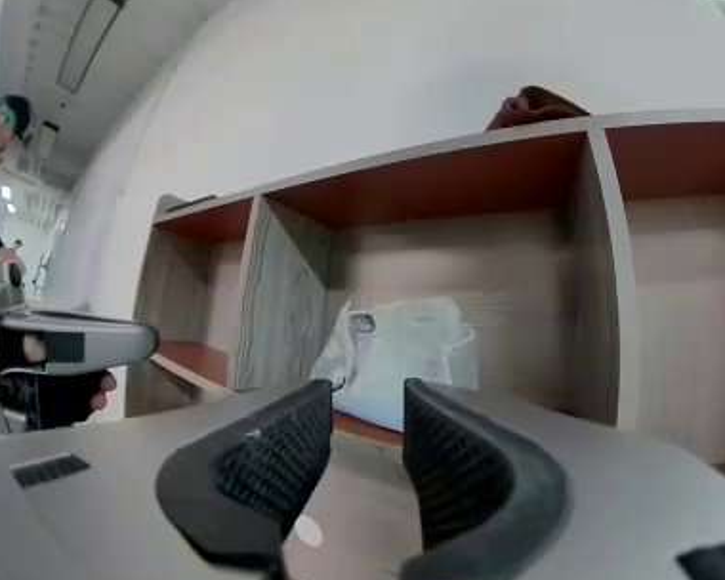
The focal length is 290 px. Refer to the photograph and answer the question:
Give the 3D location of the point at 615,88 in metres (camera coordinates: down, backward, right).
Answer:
(-0.225, -0.224, 0.309)

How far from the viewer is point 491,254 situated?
0.949 feet

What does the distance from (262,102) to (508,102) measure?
59.2 cm

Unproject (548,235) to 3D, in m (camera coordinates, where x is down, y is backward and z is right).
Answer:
(-0.049, -0.261, 0.191)

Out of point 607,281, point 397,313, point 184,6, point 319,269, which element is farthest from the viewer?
point 184,6

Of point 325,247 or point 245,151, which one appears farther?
point 245,151

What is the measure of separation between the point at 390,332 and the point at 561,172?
19.1 cm

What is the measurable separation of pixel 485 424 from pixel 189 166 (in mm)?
866

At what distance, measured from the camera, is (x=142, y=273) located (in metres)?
0.444

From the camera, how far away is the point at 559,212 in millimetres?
256

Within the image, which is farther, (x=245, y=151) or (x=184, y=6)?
(x=184, y=6)

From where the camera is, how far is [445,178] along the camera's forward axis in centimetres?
22.5

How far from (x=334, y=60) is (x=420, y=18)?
18.8 cm

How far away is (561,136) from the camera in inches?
5.93

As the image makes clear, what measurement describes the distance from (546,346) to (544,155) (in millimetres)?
177

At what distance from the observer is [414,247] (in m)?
0.332

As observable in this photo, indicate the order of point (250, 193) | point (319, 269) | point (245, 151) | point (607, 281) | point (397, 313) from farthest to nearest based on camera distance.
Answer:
point (245, 151)
point (319, 269)
point (250, 193)
point (397, 313)
point (607, 281)

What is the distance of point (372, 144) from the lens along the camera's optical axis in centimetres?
37.6

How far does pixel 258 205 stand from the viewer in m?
0.284

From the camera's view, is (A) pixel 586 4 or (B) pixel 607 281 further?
(A) pixel 586 4

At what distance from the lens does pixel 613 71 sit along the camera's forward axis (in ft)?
0.731

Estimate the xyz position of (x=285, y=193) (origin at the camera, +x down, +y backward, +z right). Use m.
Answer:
(-0.098, -0.279, -0.080)

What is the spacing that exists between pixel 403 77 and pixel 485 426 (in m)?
0.473
